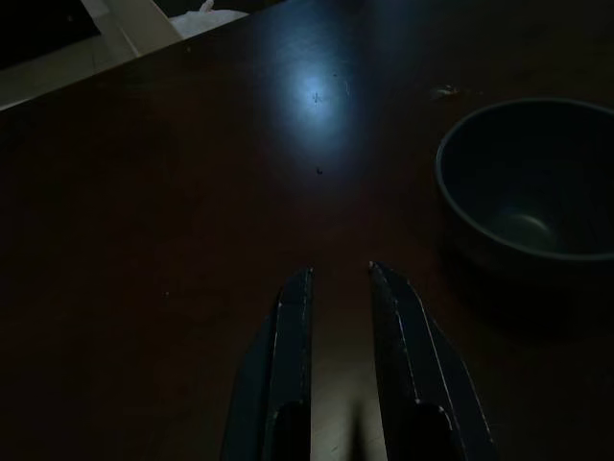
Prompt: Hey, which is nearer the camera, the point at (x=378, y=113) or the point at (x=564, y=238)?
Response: point at (x=564, y=238)

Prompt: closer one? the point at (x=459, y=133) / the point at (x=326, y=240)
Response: point at (x=459, y=133)

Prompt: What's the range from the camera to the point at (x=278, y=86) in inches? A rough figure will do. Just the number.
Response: 15

